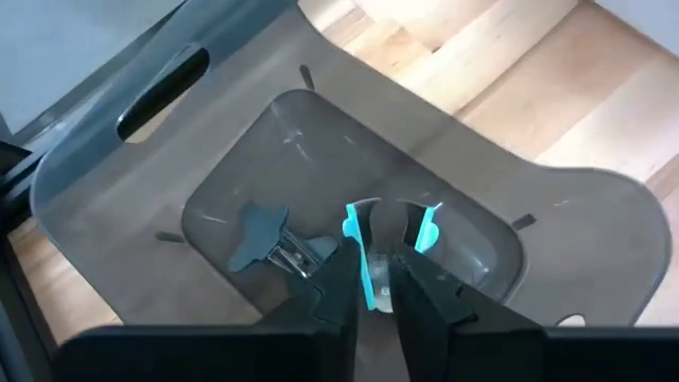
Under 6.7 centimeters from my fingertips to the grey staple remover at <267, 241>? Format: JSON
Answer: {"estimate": false}
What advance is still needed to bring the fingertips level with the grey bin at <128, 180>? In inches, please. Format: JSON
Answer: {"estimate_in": 5.4}
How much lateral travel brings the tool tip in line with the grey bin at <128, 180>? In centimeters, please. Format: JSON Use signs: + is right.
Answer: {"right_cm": -16.5}
